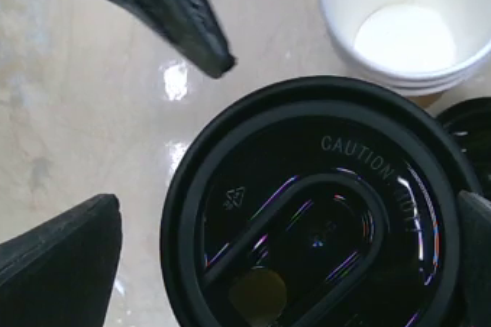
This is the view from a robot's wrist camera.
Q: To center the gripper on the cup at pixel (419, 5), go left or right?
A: right
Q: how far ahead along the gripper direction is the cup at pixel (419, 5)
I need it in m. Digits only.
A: 0.133
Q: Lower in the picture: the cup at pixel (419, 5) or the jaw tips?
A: the jaw tips
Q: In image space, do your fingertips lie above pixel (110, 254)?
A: yes
